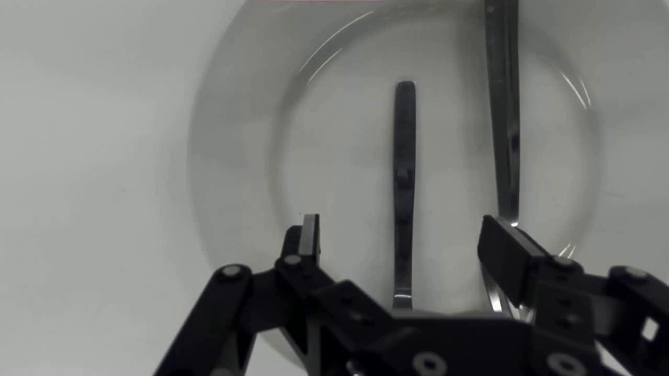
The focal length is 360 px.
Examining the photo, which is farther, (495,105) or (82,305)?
(82,305)

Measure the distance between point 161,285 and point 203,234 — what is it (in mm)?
59

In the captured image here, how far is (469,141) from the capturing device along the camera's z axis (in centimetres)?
19.5

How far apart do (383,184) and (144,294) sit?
0.526ft

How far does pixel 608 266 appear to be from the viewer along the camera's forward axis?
193mm

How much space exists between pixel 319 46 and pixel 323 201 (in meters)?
0.084

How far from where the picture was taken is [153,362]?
0.225 m

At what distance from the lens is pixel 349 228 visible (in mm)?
204

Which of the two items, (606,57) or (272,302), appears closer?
(272,302)

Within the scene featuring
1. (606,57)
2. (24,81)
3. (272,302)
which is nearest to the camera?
(272,302)

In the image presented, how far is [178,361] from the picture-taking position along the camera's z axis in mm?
78

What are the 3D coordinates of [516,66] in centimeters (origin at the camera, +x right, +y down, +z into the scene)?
(9.4, -6.1, 18.0)

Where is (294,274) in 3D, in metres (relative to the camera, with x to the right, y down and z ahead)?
(-0.011, 0.027, 0.111)

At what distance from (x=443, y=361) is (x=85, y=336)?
23.9cm

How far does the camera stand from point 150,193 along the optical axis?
0.212 m

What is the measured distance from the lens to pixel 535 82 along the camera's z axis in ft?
0.623

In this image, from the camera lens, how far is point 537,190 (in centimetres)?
19.7

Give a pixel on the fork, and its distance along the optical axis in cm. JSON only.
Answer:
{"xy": [504, 94], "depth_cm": 18.0}

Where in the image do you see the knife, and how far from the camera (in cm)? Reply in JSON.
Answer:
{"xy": [404, 145], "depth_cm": 19.5}
